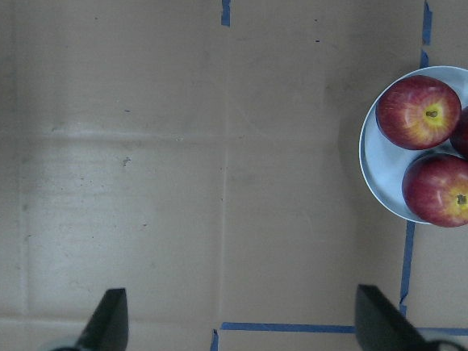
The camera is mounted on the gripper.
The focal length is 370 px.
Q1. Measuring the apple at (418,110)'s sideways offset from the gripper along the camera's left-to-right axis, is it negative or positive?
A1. positive

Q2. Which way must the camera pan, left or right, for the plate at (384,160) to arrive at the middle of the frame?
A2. right

